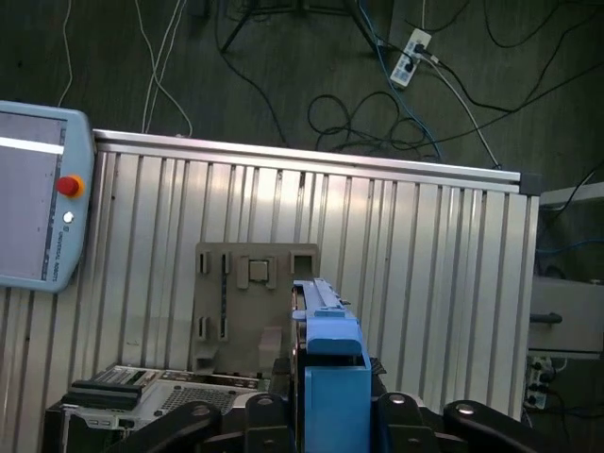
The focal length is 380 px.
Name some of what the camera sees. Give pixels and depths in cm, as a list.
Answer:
- plain pale grey fixture (247,302): 62.9 cm

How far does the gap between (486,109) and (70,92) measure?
5.539 ft

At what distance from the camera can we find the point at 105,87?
4.904 ft

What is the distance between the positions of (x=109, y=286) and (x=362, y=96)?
4.013 ft

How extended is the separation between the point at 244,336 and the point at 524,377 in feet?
1.612

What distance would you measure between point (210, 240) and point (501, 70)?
1479mm

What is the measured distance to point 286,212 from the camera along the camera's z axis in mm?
644

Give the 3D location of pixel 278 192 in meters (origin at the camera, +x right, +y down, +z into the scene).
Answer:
(-0.036, -0.067, 0.646)

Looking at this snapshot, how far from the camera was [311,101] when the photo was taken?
1.502 meters

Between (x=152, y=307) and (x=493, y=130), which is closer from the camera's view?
(x=152, y=307)

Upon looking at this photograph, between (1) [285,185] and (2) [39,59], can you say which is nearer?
(1) [285,185]

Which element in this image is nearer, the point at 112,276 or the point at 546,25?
the point at 112,276

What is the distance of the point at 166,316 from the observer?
2.080 feet

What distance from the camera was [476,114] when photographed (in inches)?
59.69

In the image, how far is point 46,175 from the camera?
59.9cm

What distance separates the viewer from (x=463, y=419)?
0.107 m

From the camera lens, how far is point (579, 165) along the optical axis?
4.994ft

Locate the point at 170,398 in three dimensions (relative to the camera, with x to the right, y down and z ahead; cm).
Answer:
(-18.0, 23.4, 51.8)
